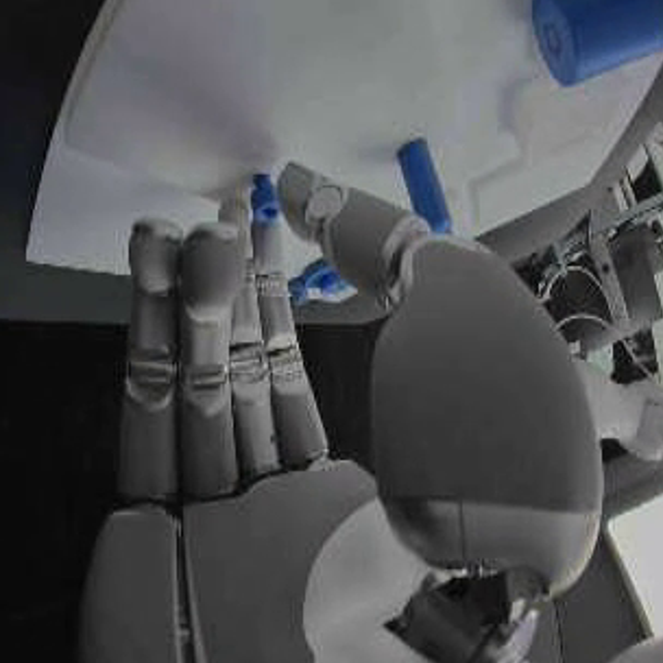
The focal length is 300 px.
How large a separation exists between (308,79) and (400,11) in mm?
38

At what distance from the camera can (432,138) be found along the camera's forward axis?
0.144 meters

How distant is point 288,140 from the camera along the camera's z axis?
111 millimetres

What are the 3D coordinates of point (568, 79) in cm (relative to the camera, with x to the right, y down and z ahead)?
(9.0, -7.4, 7.2)

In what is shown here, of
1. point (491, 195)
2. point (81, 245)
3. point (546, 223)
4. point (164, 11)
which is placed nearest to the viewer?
point (164, 11)

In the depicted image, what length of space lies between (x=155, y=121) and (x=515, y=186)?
267 millimetres

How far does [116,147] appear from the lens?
8.1 centimetres

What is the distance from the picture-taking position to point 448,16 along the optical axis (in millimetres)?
77

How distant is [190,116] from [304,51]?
0.141 feet

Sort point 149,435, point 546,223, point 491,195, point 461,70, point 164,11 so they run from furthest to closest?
point 546,223
point 491,195
point 461,70
point 149,435
point 164,11

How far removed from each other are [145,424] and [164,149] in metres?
0.078

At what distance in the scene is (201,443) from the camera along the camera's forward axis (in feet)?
0.268

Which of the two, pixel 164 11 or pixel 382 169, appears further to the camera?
pixel 382 169

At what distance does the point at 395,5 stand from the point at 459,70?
4.7 cm

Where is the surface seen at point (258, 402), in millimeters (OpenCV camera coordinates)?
(-25, 20, 98)

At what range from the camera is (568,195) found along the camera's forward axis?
0.291 metres

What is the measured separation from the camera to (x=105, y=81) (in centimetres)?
5.9

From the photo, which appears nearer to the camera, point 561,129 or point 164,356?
point 164,356

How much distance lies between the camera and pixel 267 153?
0.369ft

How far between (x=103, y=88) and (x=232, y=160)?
2.21 inches

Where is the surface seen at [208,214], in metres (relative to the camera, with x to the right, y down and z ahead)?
(-0.069, -0.051, 0.150)

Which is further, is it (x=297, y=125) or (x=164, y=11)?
(x=297, y=125)

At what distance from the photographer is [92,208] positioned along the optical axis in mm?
112
